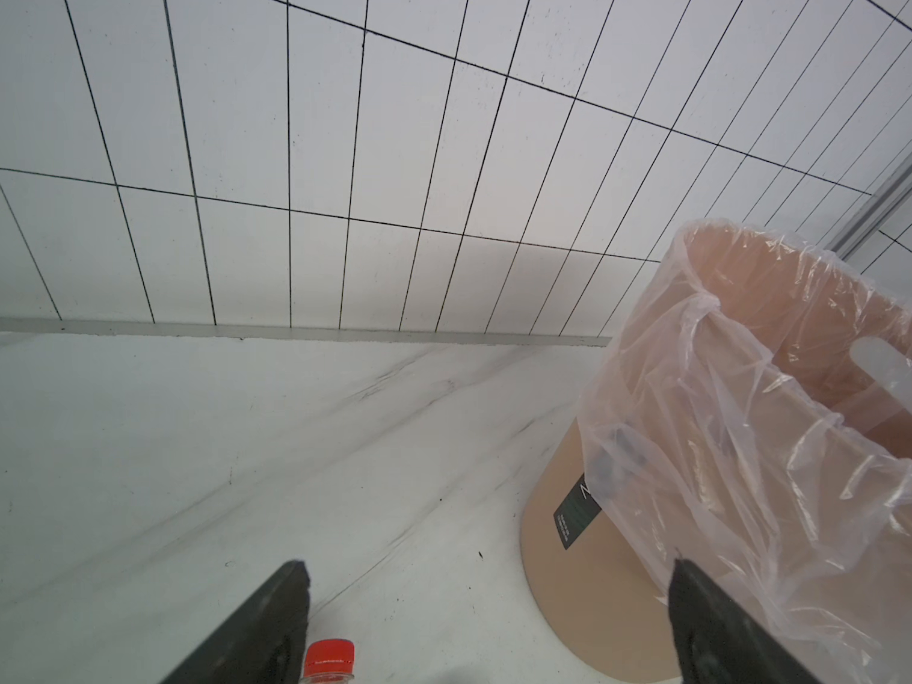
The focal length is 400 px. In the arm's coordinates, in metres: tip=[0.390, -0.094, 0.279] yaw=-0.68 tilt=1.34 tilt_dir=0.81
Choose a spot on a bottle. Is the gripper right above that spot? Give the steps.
Bottle: pixel (328, 666)
Going straight down, the gripper lands: below the image
Error right in the image ≈ -0.021 m
Error up in the image ≈ 0.028 m
Image right, in the arm's axes = (cos(yaw), sin(yaw)) = (cos(-0.68), sin(-0.68)) = (0.778, -0.629)
Image up, in the arm's axes = (-sin(yaw), cos(yaw)) = (0.629, 0.778)
Move = error right × image right + error up × image up = -0.021 × (0.778, -0.629) + 0.028 × (0.629, 0.778) = (0.001, 0.035) m
Goal = tip + move = (0.390, -0.094) + (0.001, 0.035) = (0.391, -0.059) m
Length of the move = √(0.001² + 0.035²) = 0.035 m
Lined up (within 0.02 m)? 0.035 ≥ 0.02, so no
